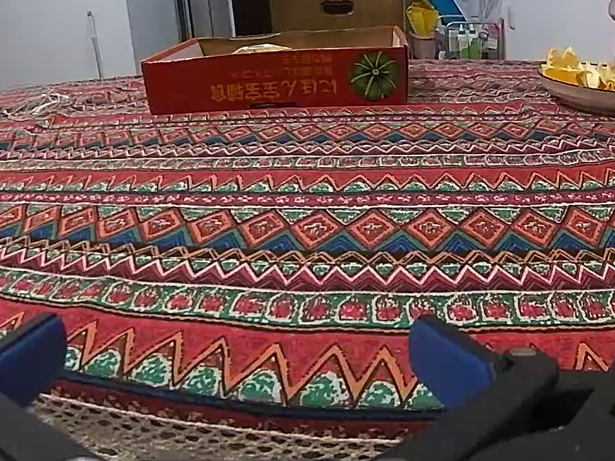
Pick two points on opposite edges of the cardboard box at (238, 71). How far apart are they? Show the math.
True size ≈ 32.3 cm
Edge pixels: (143, 75), (407, 64)
Size in pixels = √((407 − 143)² + (75 − 64)²) = 264 px
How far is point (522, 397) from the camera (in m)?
0.07
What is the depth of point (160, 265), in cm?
31.4
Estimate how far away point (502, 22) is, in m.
1.97
